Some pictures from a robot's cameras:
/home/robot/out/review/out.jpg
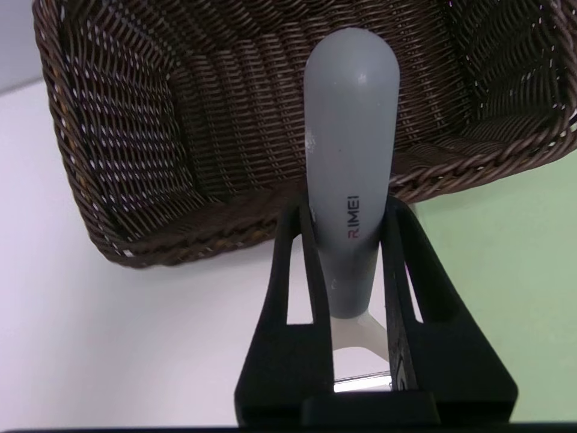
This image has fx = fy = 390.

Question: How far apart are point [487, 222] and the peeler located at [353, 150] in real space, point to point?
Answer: 240 millimeters

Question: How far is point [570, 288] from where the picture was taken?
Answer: 260 millimeters

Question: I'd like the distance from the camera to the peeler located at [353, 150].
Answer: 81 millimeters

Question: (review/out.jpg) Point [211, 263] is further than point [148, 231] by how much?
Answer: 68 millimeters

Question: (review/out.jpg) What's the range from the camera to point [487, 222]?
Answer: 278 millimeters

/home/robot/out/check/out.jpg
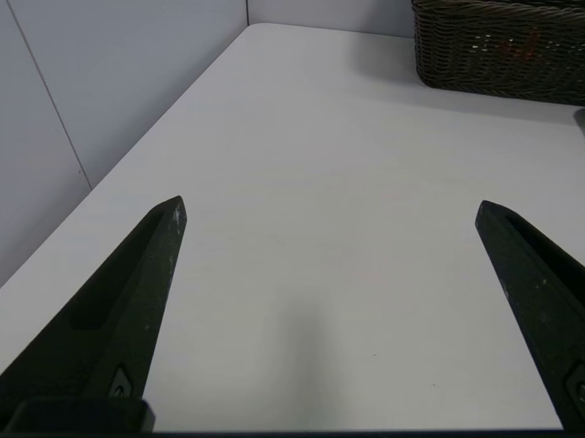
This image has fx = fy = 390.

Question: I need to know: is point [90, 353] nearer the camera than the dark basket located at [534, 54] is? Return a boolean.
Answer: true

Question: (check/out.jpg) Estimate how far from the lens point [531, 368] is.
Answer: 203 millimeters

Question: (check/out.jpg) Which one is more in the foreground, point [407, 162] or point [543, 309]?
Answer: point [543, 309]

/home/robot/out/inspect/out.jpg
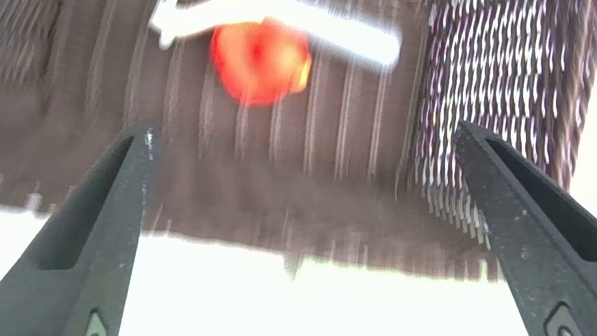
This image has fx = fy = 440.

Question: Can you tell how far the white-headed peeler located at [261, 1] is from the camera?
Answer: 268 millimeters

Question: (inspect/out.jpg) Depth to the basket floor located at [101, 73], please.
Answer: 248 millimeters

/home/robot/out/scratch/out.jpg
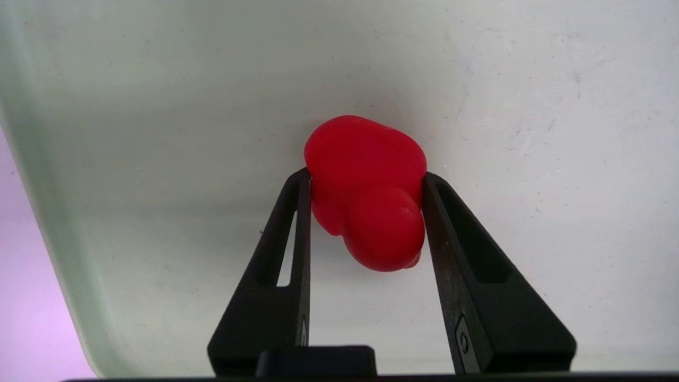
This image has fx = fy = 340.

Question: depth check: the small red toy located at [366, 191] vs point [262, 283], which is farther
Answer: the small red toy located at [366, 191]

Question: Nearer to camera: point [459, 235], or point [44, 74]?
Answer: point [459, 235]

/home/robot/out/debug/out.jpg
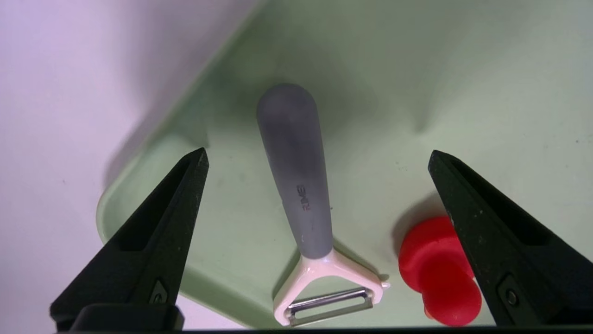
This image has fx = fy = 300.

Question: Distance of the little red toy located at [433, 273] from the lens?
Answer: 148 millimeters

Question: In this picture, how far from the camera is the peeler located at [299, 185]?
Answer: 121 millimeters

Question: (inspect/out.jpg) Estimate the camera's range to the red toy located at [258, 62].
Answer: 269 millimeters

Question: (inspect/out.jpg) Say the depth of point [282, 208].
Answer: 215 millimeters

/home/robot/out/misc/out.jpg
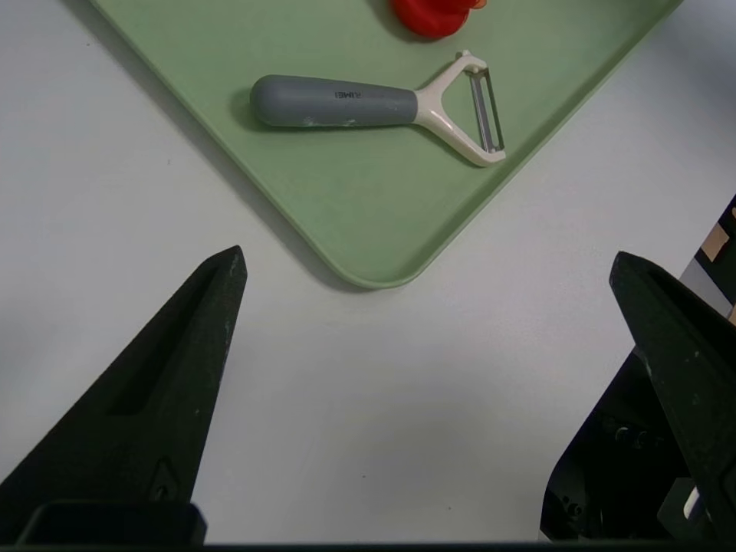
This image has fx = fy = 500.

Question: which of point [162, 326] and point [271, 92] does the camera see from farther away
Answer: point [271, 92]

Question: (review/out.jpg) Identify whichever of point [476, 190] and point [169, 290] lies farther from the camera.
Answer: point [169, 290]

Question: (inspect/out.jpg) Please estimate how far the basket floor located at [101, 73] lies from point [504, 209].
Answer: 219 millimeters

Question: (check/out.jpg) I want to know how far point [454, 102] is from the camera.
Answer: 422 millimeters

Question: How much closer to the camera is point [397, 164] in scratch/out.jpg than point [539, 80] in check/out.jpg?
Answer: 281 millimeters

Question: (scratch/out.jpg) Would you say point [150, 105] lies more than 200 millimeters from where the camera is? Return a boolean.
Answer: false

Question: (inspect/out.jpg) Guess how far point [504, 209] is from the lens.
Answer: 144 millimeters

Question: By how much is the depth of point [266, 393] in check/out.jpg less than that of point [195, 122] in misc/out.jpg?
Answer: 44 millimeters

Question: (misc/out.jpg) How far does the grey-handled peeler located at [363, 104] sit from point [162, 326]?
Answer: 184 millimeters

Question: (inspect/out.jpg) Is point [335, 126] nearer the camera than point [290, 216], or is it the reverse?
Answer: point [290, 216]

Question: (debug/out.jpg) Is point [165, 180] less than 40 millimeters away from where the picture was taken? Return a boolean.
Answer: false

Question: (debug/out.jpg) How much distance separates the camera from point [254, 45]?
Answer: 116 millimeters

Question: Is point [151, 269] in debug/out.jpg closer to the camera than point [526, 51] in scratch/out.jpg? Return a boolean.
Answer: true

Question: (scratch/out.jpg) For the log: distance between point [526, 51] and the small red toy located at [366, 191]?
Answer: 75 millimeters

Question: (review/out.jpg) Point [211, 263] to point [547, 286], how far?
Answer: 262 millimeters

